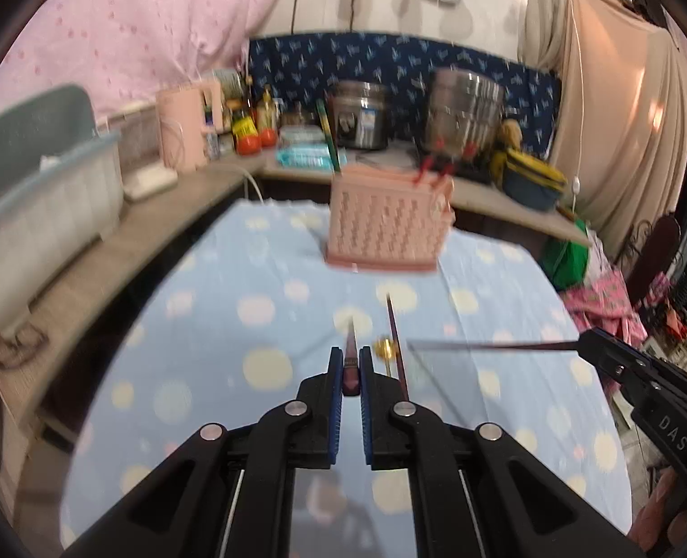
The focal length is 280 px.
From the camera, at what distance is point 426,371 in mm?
297

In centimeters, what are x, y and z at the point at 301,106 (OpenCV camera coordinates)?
(-19.1, -76.6, 104.8)

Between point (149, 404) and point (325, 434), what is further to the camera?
point (149, 404)

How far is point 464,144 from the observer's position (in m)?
0.765

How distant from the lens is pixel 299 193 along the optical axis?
0.786 metres

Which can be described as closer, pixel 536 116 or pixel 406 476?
pixel 406 476

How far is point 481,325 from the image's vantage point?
0.360 metres

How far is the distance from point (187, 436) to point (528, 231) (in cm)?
101.6

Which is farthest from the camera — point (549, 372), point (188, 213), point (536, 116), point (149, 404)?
point (536, 116)

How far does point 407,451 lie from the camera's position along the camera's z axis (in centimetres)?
6.1

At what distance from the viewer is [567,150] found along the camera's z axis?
2.662ft

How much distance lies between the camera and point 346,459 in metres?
0.214

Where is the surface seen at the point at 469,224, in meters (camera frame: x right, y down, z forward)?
(0.403, -0.178, 0.816)

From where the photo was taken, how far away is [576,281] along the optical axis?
0.778 meters

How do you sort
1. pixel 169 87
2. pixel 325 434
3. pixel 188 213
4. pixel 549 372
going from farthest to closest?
1. pixel 169 87
2. pixel 188 213
3. pixel 549 372
4. pixel 325 434

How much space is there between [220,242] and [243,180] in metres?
0.251

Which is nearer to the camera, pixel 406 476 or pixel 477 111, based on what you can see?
pixel 406 476

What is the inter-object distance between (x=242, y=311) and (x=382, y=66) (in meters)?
1.158

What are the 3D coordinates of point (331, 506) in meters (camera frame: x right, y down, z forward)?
(-0.012, 0.194, 0.177)

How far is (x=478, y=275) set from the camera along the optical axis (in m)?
0.455

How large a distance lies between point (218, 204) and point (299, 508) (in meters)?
0.566

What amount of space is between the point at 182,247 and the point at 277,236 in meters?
0.183

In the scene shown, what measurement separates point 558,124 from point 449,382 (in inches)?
48.91
